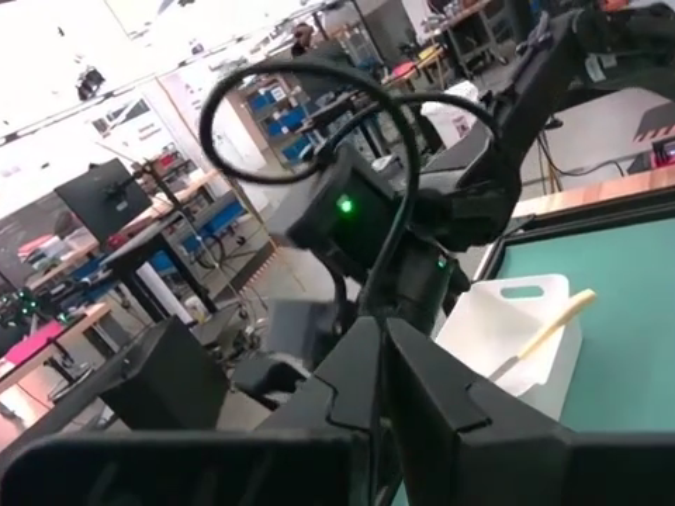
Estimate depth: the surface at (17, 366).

The camera is 2233 millimetres from the surface at (17, 366).

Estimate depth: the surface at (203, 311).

The camera is 3710 millimetres from the surface at (203, 311).

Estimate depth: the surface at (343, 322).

The camera is 236 millimetres from the surface at (343, 322).

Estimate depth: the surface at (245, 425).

The camera is 2367 millimetres from the surface at (245, 425).

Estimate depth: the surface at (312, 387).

The camera is 70 millimetres from the surface at (312, 387).

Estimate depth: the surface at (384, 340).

The camera is 95 millimetres from the surface at (384, 340).

